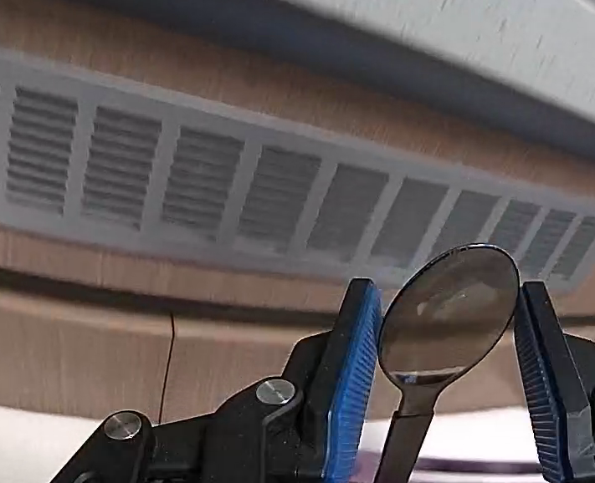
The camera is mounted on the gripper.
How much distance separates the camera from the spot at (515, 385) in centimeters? about 42.1 cm
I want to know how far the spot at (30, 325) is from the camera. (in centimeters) about 25.8 cm
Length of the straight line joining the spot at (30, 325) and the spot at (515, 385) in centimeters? about 38.3 cm
